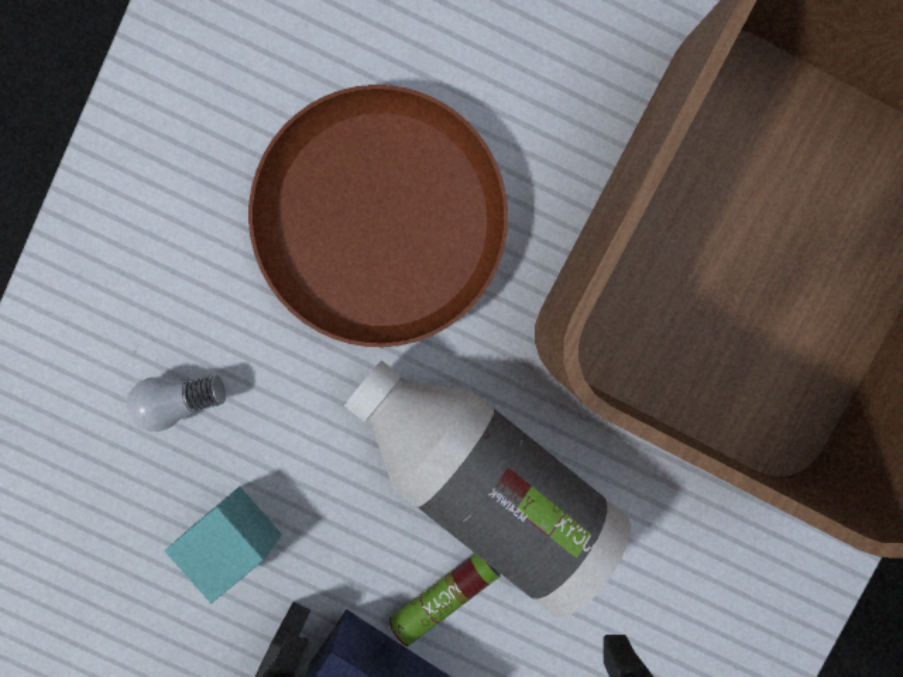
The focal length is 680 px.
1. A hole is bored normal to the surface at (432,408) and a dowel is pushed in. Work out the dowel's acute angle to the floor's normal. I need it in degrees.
49
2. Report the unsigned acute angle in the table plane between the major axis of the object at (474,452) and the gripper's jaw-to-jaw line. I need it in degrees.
40
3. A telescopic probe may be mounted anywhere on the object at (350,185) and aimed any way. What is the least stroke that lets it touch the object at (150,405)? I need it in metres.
0.054
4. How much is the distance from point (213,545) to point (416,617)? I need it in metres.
0.115
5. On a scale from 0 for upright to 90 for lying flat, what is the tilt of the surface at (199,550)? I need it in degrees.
90
